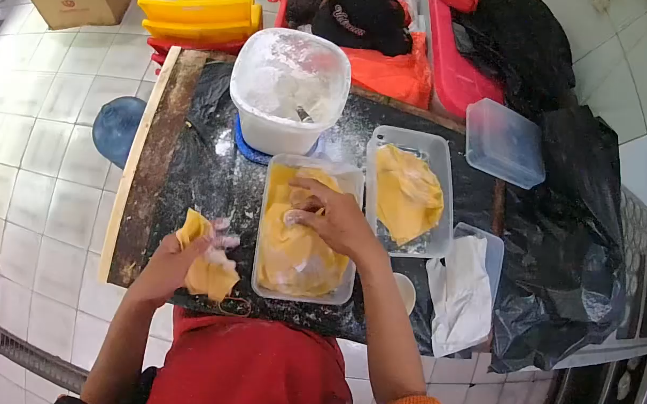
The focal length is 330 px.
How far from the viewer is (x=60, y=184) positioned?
47.43 inches

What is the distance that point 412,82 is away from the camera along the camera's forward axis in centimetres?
77.3

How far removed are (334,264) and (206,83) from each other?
1.420ft

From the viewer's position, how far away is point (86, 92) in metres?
1.298

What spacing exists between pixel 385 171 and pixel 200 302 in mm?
415

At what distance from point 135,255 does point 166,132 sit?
239mm

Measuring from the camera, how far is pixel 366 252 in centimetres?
42.9

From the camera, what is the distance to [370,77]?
0.731 meters

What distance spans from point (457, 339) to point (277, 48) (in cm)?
65.3

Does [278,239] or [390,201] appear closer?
[278,239]

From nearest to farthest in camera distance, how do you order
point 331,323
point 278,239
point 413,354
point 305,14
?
1. point 413,354
2. point 278,239
3. point 331,323
4. point 305,14

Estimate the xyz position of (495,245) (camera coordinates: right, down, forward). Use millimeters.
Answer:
(399, 94, 677)

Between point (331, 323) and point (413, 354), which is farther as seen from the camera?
point (331, 323)

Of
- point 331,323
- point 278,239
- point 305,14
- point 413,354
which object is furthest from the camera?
point 305,14

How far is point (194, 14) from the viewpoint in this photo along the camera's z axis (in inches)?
26.64

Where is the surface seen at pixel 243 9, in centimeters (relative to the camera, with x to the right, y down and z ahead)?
(-18.2, -49.0, 70.9)

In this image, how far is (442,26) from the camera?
77.4cm

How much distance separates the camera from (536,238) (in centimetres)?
67.3

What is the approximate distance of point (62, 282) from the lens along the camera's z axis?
1181mm

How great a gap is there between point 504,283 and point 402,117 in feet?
1.448

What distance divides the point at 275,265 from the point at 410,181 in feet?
0.986

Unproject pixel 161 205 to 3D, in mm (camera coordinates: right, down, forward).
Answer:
(-288, 5, 539)
